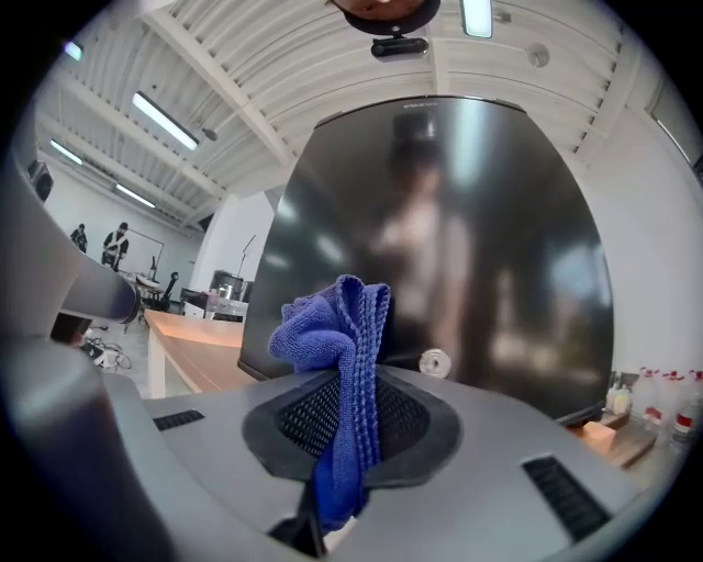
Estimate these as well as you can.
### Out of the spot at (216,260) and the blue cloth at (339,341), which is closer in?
The blue cloth at (339,341)

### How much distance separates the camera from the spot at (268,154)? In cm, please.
184.7cm

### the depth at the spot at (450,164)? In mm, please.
133mm

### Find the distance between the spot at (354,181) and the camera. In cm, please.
16.7cm

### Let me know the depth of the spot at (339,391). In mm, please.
89mm

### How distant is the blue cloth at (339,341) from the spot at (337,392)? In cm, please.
3.1cm

